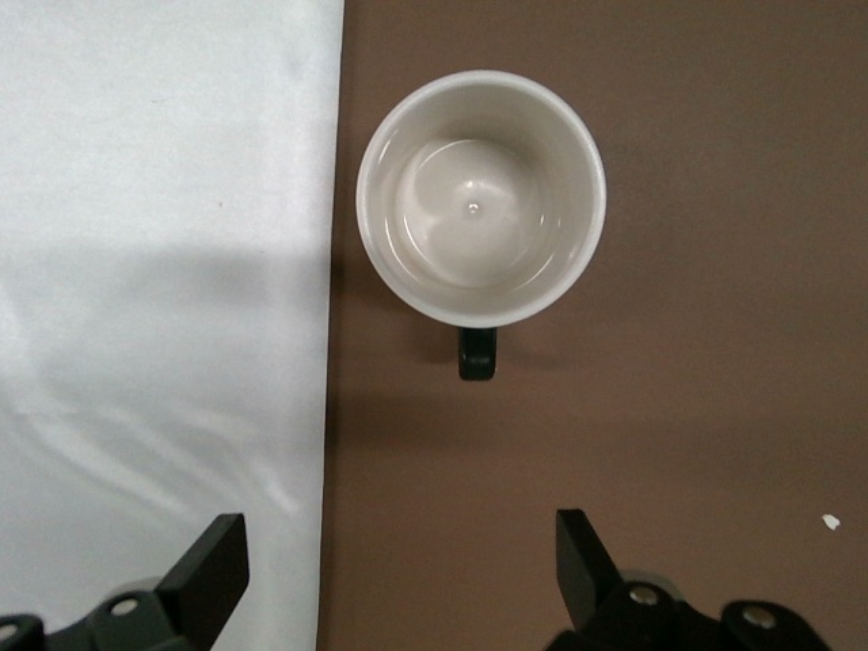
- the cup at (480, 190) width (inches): 3.7
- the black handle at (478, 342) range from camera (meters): 0.239
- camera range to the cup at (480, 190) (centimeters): 28.0
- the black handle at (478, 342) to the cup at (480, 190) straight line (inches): 3.6
